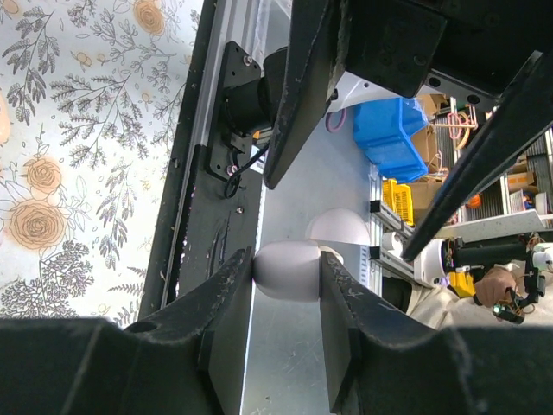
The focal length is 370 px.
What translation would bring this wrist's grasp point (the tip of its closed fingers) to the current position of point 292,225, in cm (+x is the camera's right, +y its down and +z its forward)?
(2.3, 0.8, 44.9)

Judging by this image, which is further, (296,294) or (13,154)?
(13,154)

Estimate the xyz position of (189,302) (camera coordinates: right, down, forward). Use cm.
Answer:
(-2.1, 2.3, 9.1)

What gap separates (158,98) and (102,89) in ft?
0.21

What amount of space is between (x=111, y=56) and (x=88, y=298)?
237mm

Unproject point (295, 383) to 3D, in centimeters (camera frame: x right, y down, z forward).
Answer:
(3.0, 26.5, 55.4)

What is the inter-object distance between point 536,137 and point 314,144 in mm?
577

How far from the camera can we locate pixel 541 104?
0.374 ft

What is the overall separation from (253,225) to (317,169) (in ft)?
0.74

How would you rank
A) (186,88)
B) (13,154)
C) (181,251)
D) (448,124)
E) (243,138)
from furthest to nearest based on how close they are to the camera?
1. (448,124)
2. (243,138)
3. (186,88)
4. (181,251)
5. (13,154)

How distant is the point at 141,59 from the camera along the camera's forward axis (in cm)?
40.6

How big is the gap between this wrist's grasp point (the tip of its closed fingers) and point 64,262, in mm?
251

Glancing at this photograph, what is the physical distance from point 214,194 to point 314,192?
247 millimetres

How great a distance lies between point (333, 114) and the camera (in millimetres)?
768

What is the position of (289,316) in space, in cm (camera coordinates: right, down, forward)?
(1.9, 16.5, 55.8)

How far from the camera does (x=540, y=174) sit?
338.0cm

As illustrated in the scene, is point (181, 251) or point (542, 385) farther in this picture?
point (181, 251)

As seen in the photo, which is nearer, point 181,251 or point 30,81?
point 30,81

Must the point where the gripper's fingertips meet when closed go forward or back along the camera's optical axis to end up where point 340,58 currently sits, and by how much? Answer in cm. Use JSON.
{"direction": "forward", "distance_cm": 1.9}

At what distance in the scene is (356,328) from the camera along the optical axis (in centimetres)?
7.1

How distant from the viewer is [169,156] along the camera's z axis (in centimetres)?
42.3

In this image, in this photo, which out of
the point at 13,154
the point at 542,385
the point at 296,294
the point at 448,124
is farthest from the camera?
the point at 448,124

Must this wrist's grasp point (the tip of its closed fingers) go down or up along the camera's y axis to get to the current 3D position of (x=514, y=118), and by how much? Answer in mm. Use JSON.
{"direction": "up", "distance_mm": 50}

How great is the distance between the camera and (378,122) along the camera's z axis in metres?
0.80

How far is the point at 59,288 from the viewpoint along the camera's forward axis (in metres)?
0.31

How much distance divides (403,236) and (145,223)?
2.511ft

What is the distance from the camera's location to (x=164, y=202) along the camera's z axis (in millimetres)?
419
